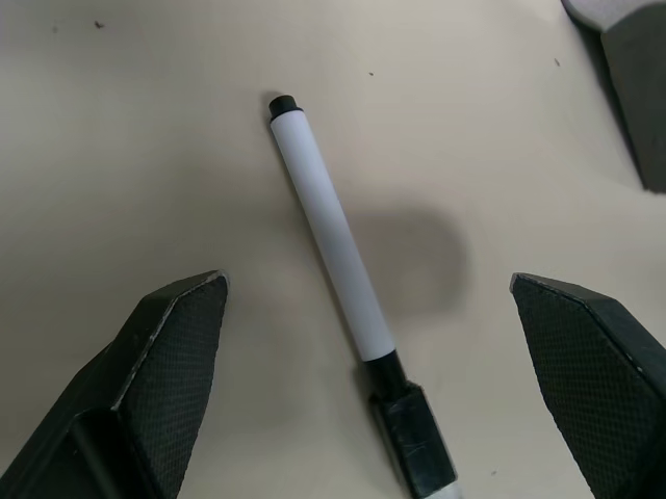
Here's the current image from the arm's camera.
Prompt: Is distance camera to the white marker @ <333, 234> smaller than 23 cm?
Response: Yes

Prompt: I want to know how far the spot at pixel <337, 385> is from the camera.
Response: Measured from the camera, the spot at pixel <337, 385> is 10.5 cm away.

Prompt: I need to know if the spot at pixel <291, 104> is closer than 6 cm to the camera.
Response: No

Prompt: depth from camera for the spot at pixel <639, 171>
Response: Measured from the camera, the spot at pixel <639, 171> is 15.7 cm away.

